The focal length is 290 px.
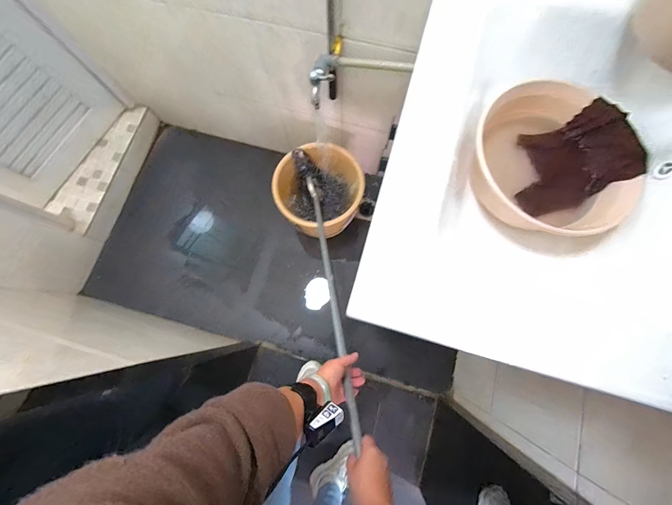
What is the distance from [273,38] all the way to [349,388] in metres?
0.956

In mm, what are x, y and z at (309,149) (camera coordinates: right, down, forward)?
(-99, -387, 1093)

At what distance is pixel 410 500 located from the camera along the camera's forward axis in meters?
1.020

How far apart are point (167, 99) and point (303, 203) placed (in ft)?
3.450

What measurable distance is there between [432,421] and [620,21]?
1203 millimetres

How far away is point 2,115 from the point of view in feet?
3.553

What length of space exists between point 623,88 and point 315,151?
0.829 metres

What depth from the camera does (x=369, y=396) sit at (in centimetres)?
116.1

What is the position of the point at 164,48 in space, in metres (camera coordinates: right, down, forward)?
(-0.794, -0.944, 1.348)

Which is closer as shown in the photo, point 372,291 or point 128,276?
point 372,291

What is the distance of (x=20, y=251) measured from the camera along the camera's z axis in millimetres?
1089

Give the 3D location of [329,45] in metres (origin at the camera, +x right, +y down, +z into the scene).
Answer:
(-0.016, -0.539, 0.760)

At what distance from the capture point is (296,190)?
1209 millimetres

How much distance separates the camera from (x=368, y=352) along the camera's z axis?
118.9 cm

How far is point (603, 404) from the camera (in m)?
0.509

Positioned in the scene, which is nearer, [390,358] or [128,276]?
[390,358]

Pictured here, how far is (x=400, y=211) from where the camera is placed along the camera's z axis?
358 millimetres

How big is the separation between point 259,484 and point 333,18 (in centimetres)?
90.5

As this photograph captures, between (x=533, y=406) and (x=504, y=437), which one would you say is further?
(x=504, y=437)

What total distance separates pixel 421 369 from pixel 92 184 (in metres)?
1.656

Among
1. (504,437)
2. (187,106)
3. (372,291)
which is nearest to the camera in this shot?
(372,291)

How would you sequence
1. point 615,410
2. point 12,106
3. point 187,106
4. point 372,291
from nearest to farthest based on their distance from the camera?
point 372,291
point 615,410
point 12,106
point 187,106

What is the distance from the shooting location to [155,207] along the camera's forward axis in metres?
1.463
